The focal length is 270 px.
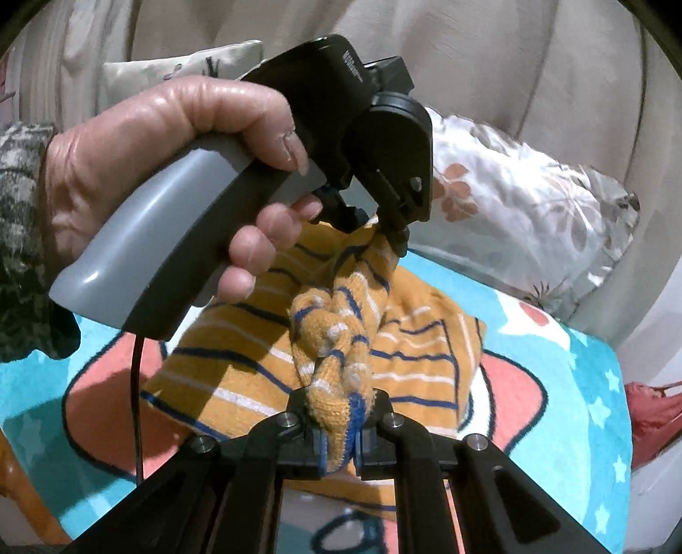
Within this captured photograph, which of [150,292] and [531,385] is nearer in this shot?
[150,292]

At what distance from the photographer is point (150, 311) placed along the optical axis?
6.4 cm

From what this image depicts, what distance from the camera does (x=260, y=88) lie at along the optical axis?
70 mm

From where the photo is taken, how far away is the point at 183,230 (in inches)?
2.77

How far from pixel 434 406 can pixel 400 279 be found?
16.9cm

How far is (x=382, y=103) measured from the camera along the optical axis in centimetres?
9.8

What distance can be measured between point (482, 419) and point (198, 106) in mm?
300

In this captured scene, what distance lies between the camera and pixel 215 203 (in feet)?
0.26

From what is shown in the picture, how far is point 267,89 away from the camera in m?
0.07

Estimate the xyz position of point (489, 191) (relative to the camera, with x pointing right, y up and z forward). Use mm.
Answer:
(184, 108, 292)

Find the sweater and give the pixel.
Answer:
[232, 344]

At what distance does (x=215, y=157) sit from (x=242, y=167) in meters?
0.01

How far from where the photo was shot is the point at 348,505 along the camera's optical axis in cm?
14.3

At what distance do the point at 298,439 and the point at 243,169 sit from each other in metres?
0.09

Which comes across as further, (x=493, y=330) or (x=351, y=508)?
(x=493, y=330)

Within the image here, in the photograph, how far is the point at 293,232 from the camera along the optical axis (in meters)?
0.11

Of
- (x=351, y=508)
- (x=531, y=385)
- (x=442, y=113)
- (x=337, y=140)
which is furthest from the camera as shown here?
(x=442, y=113)

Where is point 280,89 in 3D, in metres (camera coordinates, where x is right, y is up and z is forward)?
(-0.022, 0.072, 0.084)

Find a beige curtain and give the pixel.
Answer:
(494, 54)
